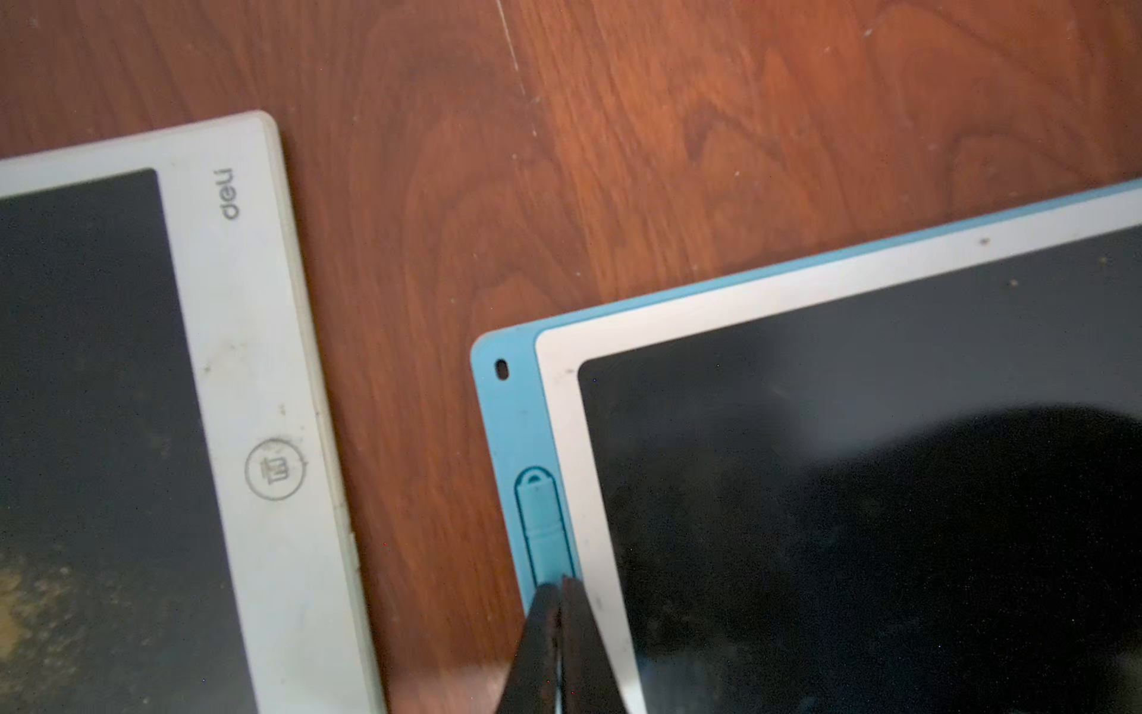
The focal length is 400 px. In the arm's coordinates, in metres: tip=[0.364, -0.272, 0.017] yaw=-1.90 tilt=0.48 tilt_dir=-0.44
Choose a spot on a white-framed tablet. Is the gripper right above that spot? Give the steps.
White-framed tablet: pixel (981, 318)
Spot straight below the gripper: (561, 592)
Error right in the picture ~ 0.107 m
Error up in the picture ~ 0.062 m
Picture right, in the arm's axes = (cos(yaw), sin(yaw)) = (cos(-1.90), sin(-1.90)) = (-0.323, -0.946)
Picture up, in the arm's axes = (-sin(yaw), cos(yaw)) = (0.946, -0.323)
Move = error right * picture right + error up * picture up = 0.107 * (-0.323, -0.946) + 0.062 * (0.946, -0.323) = (0.024, -0.121) m
Goal = tip + move = (0.364, -0.272) + (0.024, -0.121) = (0.388, -0.393) m
Distance to move = sqrt(0.024**2 + (-0.121)**2) = 0.123 m
Lined up (within 0.02 m)? 0.123 >= 0.02, so no
